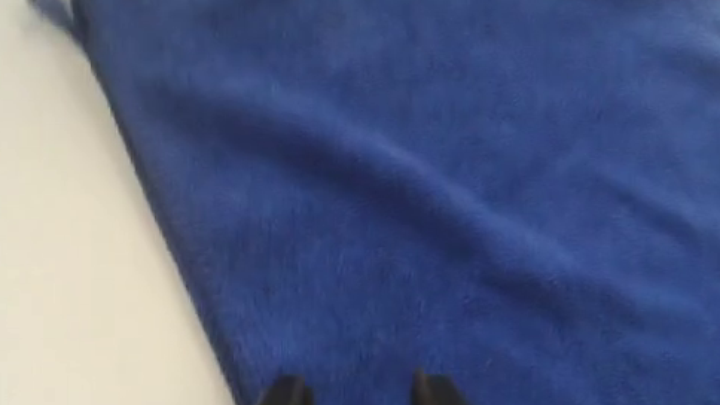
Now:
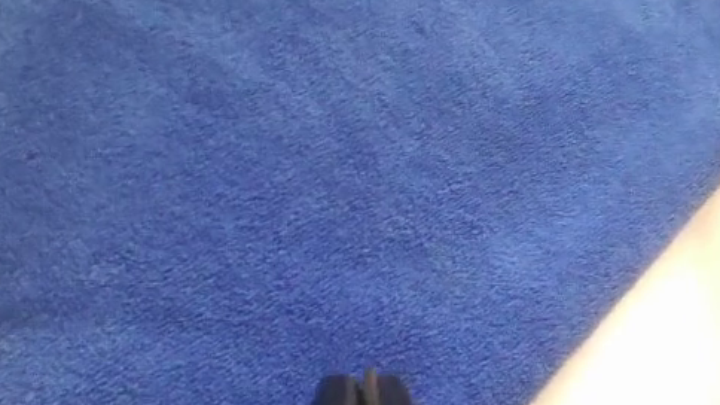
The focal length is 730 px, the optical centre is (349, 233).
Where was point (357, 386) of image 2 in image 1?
on the gripper
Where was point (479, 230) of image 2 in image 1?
out of view
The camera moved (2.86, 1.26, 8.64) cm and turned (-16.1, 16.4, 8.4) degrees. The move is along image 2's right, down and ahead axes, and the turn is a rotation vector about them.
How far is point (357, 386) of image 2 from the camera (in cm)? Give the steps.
In image 1: it moves with the camera, so can't triangulate
Depth: about 11.0 cm
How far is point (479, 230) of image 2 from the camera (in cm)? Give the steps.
In image 1: out of view, so can't triangulate
Depth: about 19.6 cm
